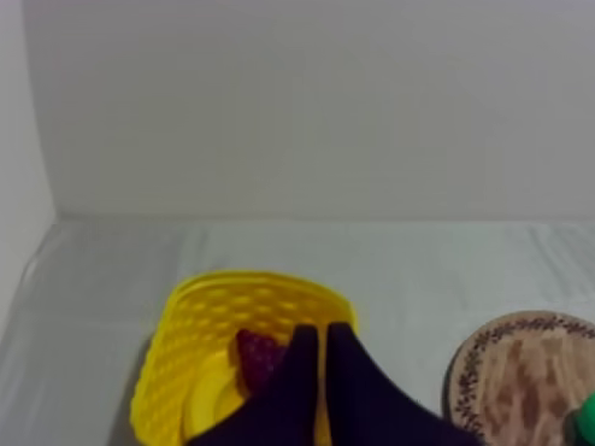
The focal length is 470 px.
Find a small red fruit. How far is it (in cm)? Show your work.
Pixel: (257, 351)
Edge pixels: (241, 378), (266, 335)
Apparent size = sqrt((266 - 241)**2 + (378 - 335)**2) = 50 px
True size ~ 5.6 cm
Distance = focal length * true size / apparent size = 470 * 5.6 / 50 = 52.6 cm
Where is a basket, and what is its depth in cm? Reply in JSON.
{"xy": [178, 365], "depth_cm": 45.6}
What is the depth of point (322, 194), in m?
0.781
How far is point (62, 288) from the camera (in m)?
0.631
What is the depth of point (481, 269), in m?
0.719
